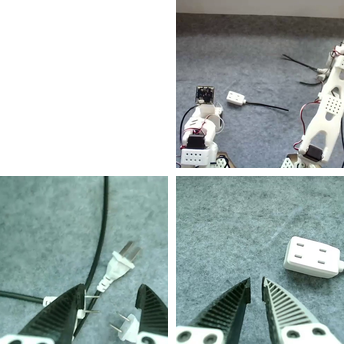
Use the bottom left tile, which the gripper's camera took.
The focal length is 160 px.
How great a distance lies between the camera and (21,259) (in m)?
0.159

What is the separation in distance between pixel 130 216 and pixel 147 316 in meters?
0.098

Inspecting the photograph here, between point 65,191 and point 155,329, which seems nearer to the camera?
point 155,329

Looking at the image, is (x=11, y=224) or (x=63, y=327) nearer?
(x=63, y=327)

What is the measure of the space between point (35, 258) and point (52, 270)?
0.066ft

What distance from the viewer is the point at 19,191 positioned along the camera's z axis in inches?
6.17

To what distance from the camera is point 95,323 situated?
6.19 inches

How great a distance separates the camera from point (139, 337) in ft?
0.234

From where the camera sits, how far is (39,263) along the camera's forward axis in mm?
159

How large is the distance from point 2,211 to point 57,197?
5.4cm

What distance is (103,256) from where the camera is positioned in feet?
0.506

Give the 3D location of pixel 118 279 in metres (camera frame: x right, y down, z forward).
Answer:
(0.034, 0.019, 0.154)

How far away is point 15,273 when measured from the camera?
6.32 inches

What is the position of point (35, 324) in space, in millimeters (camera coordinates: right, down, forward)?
(-26, 35, 88)

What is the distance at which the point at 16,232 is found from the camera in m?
0.159

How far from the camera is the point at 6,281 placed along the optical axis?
16.1 centimetres

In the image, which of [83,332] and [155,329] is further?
[83,332]

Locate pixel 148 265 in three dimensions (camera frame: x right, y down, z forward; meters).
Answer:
(0.064, 0.006, 0.152)

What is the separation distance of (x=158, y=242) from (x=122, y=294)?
6.2cm

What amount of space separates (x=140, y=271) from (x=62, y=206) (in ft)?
0.327

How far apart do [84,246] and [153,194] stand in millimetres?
84
